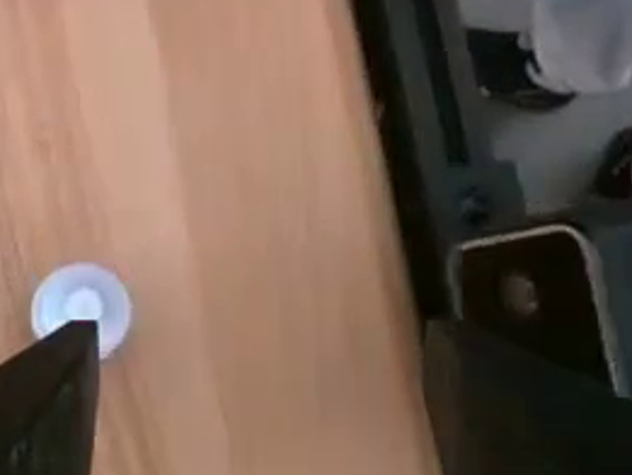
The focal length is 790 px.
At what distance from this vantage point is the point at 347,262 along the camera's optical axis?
0.170 m

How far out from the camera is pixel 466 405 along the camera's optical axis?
97 mm

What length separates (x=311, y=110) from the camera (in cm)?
17.2

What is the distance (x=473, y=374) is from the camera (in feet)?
0.312

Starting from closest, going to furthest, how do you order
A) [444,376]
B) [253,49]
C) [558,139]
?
1. [444,376]
2. [253,49]
3. [558,139]

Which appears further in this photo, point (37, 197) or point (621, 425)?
point (37, 197)

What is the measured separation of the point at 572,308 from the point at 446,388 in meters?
0.039

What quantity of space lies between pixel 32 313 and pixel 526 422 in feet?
0.320

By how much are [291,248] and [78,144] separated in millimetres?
49

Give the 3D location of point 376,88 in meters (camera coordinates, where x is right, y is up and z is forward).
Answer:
(0.013, 0.033, 0.177)

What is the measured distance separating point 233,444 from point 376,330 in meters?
0.038

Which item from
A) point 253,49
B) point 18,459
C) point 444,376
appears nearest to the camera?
point 18,459

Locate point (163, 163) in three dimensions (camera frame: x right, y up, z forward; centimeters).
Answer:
(-3.2, 1.5, 16.0)

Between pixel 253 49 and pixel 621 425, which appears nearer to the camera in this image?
pixel 621 425

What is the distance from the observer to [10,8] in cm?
15.5

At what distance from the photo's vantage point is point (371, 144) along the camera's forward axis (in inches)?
6.90

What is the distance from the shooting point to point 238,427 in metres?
0.158

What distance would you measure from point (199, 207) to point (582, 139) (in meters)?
0.867

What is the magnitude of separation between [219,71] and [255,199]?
29mm

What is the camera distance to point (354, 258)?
0.170 m

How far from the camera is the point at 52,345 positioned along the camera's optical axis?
3.54 inches

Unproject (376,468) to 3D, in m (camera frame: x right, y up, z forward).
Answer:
(0.012, -0.047, 0.165)

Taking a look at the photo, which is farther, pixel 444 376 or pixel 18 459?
pixel 444 376
